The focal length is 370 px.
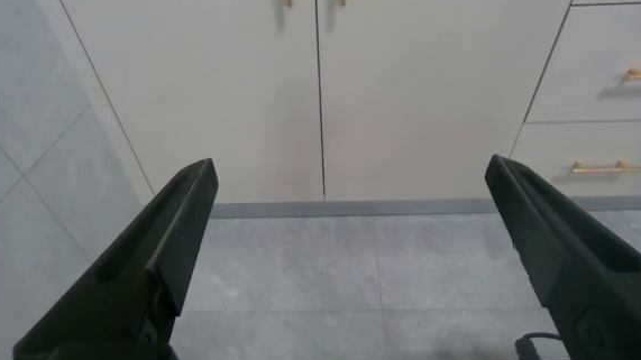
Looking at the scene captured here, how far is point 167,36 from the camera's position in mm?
641

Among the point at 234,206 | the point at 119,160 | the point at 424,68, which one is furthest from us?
the point at 234,206

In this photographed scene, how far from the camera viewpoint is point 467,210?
40.72 inches

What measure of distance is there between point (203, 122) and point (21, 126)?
0.296m

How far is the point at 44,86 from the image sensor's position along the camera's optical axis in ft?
1.991

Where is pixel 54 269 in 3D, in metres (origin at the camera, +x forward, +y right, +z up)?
(0.619, -0.448, -0.151)

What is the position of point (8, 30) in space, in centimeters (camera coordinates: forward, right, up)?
(54.4, -45.5, 21.8)

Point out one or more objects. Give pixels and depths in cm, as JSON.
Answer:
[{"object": "cabinet fronts", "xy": [417, 80], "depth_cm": 70.2}]

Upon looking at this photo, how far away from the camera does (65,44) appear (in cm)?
64.6

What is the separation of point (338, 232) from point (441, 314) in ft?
1.078

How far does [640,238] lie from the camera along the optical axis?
94.8 centimetres

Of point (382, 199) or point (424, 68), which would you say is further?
point (382, 199)

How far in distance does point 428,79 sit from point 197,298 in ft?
2.351

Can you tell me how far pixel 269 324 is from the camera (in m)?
0.836

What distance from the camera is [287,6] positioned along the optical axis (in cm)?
59.2

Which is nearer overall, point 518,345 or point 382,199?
point 518,345

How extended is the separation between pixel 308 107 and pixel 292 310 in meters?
0.467

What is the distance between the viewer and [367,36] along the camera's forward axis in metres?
0.643
